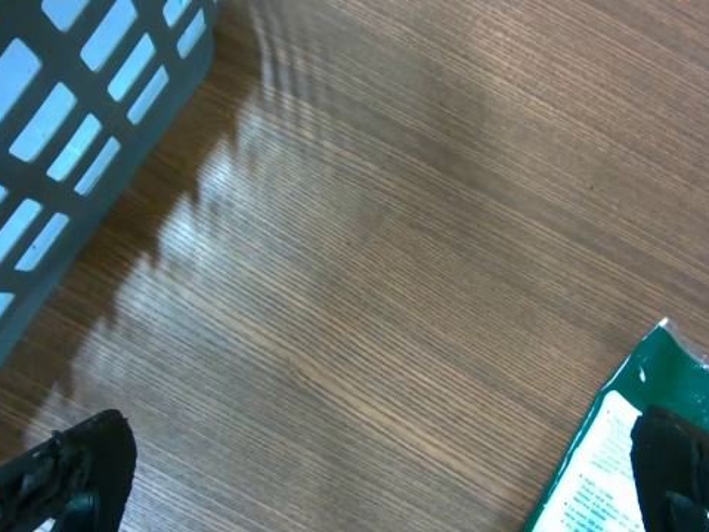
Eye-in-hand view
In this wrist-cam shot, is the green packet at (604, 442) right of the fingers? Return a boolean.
true
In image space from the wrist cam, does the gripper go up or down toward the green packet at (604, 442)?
down
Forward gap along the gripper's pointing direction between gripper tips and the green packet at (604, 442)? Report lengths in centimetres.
10.5 cm
